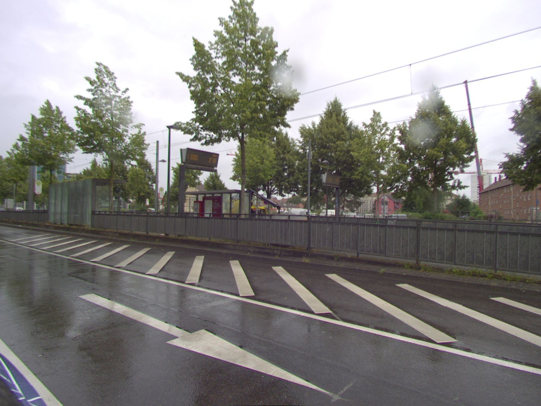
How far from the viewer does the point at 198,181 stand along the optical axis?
108 feet

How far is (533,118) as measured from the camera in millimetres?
23680

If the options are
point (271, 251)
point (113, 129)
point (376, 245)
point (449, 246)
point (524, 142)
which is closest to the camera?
point (449, 246)

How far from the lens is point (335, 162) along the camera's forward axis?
33828mm

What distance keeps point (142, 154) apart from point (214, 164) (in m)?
6.80

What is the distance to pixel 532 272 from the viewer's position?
592 cm

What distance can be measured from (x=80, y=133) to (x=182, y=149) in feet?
24.6

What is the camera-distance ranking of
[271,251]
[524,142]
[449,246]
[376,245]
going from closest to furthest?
[449,246], [376,245], [271,251], [524,142]

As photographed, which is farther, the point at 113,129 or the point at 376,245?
the point at 113,129

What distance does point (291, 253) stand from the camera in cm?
923

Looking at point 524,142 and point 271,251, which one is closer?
point 271,251

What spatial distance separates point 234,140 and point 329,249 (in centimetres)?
509

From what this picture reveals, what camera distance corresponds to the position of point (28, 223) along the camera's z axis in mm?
26623

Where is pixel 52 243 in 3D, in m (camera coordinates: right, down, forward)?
(-9.52, 1.73, 14.88)

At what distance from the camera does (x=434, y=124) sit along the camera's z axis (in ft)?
89.4

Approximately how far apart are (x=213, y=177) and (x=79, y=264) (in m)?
40.0

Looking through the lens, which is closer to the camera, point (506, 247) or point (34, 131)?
point (506, 247)

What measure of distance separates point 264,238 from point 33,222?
23184 mm

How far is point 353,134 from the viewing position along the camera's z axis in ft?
113

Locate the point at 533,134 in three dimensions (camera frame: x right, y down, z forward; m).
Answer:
(19.03, -4.80, 24.18)

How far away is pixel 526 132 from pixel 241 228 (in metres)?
24.3

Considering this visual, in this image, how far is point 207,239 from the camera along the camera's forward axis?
12119 millimetres

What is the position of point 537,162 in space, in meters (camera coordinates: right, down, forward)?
(19.88, -2.91, 24.86)
